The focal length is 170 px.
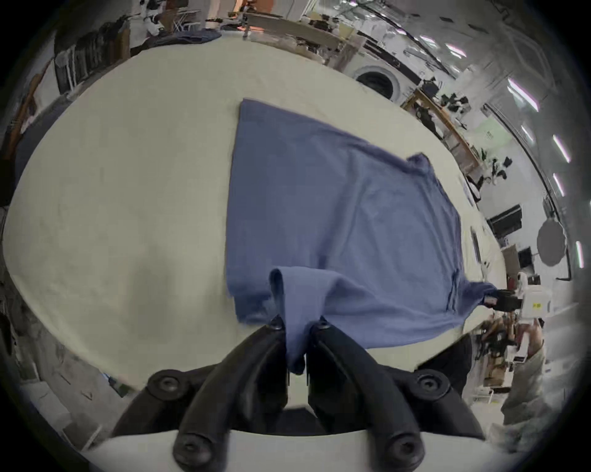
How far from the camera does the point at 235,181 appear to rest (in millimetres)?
208

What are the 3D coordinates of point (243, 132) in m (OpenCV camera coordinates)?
(-0.083, -0.163, 0.236)

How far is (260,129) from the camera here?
0.822 feet

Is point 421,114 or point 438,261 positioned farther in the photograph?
point 421,114

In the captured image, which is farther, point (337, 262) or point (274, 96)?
point (274, 96)

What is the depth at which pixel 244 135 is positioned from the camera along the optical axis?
9.28 inches

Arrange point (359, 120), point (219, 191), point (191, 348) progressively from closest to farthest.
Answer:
point (191, 348), point (219, 191), point (359, 120)

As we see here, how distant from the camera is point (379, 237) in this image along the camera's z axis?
271 millimetres

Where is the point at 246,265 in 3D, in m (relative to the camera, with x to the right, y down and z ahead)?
(-0.054, 0.032, 0.184)

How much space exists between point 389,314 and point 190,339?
25.0cm

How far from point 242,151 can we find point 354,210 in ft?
0.639

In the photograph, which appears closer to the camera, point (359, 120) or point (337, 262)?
point (337, 262)

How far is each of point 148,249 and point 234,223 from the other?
0.105 metres

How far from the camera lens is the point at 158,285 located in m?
0.143

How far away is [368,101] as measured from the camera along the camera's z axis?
20.94 inches

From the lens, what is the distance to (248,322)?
17.0 cm

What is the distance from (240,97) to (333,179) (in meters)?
0.247

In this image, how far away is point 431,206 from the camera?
0.390 meters

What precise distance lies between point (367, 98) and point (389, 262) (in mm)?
722

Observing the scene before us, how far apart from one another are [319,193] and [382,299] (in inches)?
7.02

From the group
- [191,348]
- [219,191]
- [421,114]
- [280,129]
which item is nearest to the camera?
[191,348]

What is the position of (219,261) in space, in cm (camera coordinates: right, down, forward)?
(-8.1, 2.6, 17.6)

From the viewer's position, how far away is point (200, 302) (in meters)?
0.156
